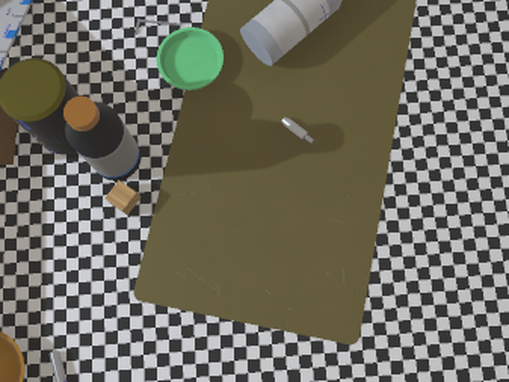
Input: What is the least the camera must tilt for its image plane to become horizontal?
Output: 14 degrees
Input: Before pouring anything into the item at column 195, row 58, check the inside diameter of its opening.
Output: 2.7 inches
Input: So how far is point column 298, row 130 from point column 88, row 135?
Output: 9.3 inches
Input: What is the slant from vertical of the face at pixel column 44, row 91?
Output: 90 degrees
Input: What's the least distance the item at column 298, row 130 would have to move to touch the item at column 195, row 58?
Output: 3.5 inches
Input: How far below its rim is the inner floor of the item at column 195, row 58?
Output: 0.4 inches
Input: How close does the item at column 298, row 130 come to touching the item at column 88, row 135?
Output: 6.4 inches
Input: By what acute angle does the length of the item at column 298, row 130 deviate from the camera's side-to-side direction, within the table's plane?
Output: 40 degrees
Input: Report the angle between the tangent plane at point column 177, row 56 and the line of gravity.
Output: 90 degrees
